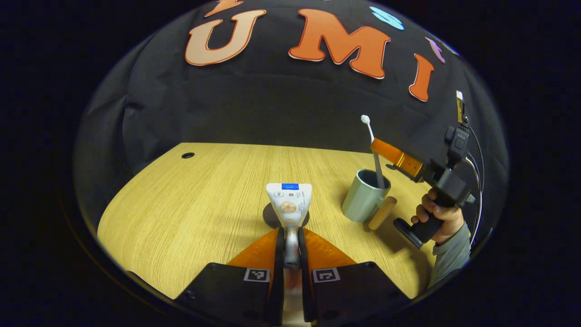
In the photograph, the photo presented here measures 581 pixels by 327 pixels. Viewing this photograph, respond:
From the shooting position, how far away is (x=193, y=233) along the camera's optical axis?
200 mm

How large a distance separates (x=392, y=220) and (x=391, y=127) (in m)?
0.605

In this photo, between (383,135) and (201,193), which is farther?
(383,135)

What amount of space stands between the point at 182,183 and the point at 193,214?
0.474ft

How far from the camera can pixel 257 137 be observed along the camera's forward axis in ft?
2.067

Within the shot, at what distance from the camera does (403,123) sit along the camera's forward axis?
599mm

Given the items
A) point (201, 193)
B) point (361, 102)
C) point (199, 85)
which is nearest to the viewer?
point (201, 193)

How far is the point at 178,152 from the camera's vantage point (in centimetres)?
48.1

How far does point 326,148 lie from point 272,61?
50.5cm

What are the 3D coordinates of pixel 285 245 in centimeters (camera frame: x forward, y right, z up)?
(10.6, -0.4, -7.8)

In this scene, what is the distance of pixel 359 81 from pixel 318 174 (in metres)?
0.489

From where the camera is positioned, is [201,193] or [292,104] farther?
[292,104]

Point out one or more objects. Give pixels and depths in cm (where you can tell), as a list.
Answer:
- wooden handle (381,212): 20.7 cm
- dark round coaster (270,217): 27.2 cm
- grey sleeve (454,254)
- white toothpaste tube (289,200): 14.0 cm
- black cloth wall (272,109): 54.8 cm
- grey cup (361,200): 25.1 cm

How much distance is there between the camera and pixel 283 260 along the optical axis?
82 millimetres

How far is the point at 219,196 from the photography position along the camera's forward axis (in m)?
0.308

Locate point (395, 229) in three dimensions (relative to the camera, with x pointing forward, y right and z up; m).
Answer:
(0.248, 0.257, -0.176)

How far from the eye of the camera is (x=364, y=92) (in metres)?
0.503

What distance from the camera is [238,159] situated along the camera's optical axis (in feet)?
1.596
